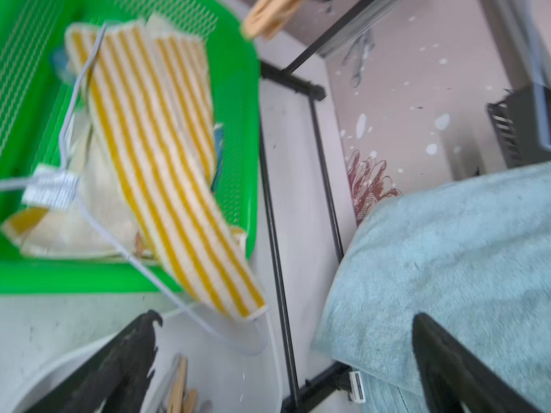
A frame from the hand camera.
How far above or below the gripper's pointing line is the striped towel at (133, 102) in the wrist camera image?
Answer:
Seen from the wrist camera, the striped towel at (133, 102) sits off the gripper axis vertically, at 0.031 m up.
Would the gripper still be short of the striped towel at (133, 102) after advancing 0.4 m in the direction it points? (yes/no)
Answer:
No
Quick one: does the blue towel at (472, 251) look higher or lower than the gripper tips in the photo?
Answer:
The blue towel at (472, 251) is higher in the photo.
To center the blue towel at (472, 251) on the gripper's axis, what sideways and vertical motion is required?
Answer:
The sideways and vertical offset from the gripper's axis to the blue towel at (472, 251) is 0.242 m to the right and 0.141 m down.
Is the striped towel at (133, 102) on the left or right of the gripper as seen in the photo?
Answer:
Compared with the jaws, the striped towel at (133, 102) is off to the left.
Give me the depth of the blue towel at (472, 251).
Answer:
The estimated depth of the blue towel at (472, 251) from the camera is 0.336 m.
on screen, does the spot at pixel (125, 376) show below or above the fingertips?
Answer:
The spot at pixel (125, 376) appears below the fingertips in the picture.
